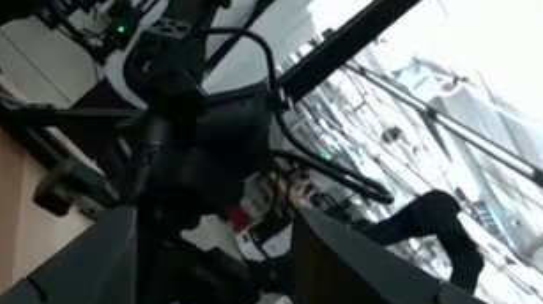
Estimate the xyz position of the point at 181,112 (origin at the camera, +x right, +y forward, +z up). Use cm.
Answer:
(-8.3, 52.1, 3.7)

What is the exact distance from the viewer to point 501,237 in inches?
209.25

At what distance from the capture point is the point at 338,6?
195.93 inches

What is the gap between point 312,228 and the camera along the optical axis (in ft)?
0.33

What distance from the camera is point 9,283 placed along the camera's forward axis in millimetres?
463

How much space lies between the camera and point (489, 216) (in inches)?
211.33

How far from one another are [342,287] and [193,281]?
1.231 feet

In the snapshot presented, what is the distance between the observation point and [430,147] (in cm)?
531.2

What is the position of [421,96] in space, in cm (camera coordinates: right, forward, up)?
(126.4, 521.9, 48.4)

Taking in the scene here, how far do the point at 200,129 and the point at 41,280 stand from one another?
446 mm

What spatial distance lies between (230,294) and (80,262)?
15.91 inches

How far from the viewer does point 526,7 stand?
389.1cm

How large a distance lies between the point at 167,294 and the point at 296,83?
0.42m

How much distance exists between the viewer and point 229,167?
20.23 inches

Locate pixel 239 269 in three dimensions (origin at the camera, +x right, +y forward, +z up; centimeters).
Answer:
(-2.8, 47.9, -9.7)

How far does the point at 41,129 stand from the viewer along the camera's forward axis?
2.431ft

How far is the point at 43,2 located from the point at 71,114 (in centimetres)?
14.6
